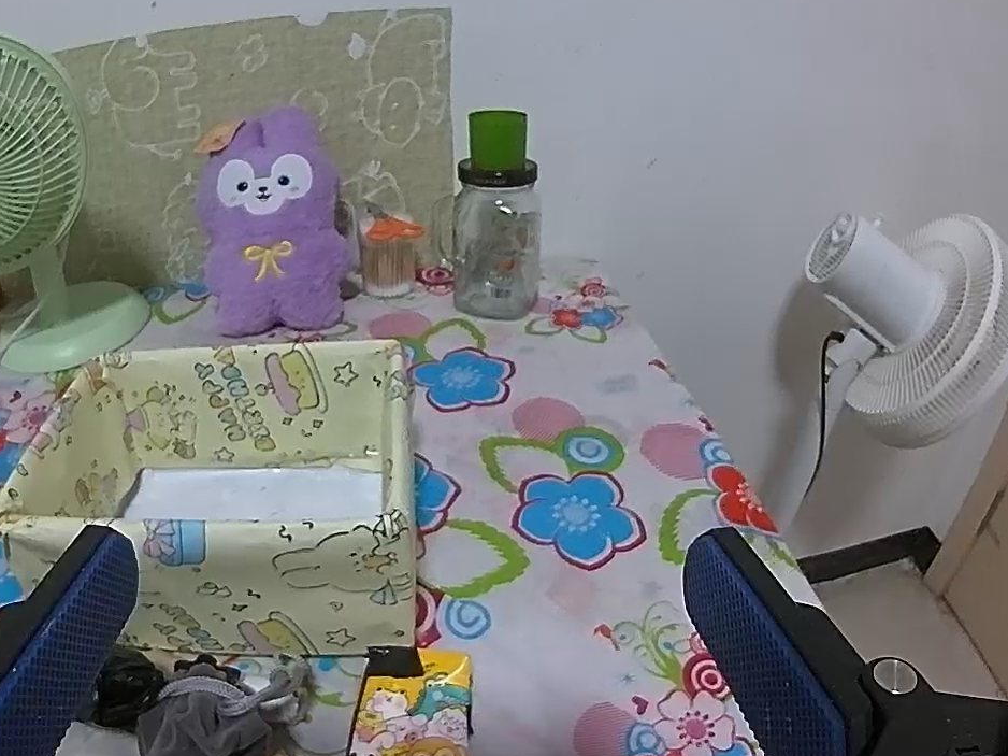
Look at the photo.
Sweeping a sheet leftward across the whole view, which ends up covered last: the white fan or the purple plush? the purple plush
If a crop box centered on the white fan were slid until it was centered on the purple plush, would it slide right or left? left
